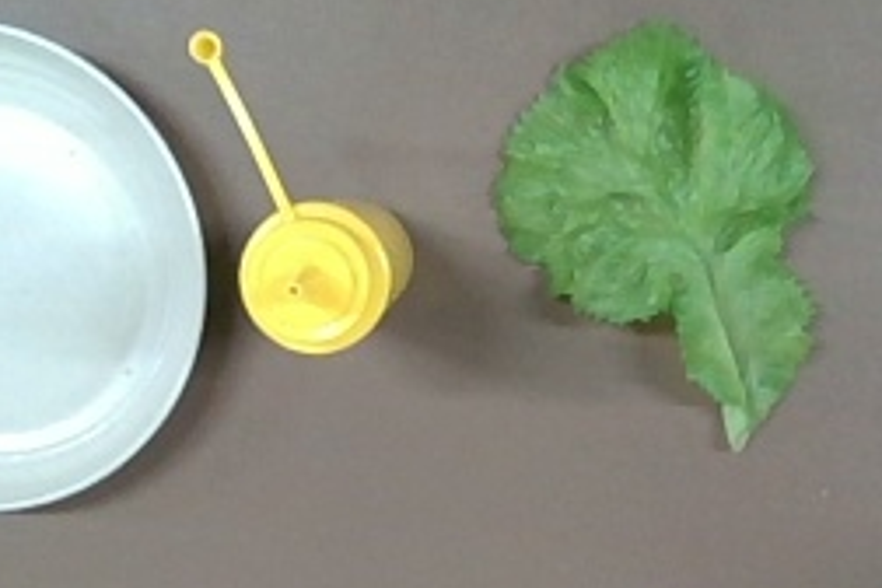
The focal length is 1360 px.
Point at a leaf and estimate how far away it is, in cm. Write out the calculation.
Position in the image: (652, 187)
Endpoints: (543, 91), (811, 321)
Size in the image = sqrt((811 - 543)**2 + (321 - 91)**2) = 353 px
Actual size ~ 14.3 cm
Distance = focal length * actual size / size in the image = 1360 * 14.3 / 353 = 55.1 cm
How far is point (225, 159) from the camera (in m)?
0.557
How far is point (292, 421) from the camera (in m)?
0.578
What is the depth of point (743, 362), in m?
0.552
